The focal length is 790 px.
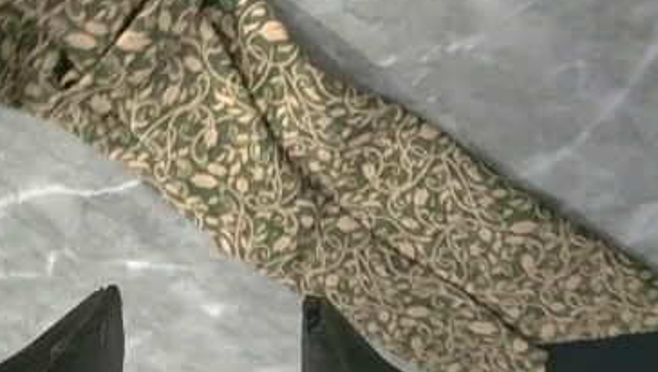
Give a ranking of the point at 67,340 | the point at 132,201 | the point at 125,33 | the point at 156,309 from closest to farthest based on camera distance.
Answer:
the point at 67,340
the point at 125,33
the point at 132,201
the point at 156,309

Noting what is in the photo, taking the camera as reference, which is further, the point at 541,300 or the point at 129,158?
the point at 541,300

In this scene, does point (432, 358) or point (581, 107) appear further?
point (432, 358)

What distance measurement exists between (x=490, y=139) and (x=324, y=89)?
54 mm

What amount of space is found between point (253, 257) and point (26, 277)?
3.29 inches

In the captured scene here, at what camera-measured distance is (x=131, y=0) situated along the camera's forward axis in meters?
0.185

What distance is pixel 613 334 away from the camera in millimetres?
267

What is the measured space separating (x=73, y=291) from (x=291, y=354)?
0.263ft

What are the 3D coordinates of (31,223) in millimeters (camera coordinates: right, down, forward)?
(-97, 12, 246)

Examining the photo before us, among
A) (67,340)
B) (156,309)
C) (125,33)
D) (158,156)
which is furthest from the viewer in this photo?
(156,309)

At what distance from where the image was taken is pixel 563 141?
23.1 centimetres

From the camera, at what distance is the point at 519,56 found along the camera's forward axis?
0.712 ft

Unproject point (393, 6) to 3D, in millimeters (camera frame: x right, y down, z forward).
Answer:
(16, -47, 209)

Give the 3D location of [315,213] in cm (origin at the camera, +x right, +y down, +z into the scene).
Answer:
(-0.5, 0.9, 23.9)

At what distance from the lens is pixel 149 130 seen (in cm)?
21.3

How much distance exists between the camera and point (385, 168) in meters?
0.234

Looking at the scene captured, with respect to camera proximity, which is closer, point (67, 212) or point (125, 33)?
point (125, 33)

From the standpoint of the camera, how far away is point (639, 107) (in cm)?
22.6

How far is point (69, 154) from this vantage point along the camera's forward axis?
0.232m

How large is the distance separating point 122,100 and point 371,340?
0.119m

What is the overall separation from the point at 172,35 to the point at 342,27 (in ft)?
0.150

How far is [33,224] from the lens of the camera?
24.6 centimetres

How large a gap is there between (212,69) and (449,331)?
121 mm
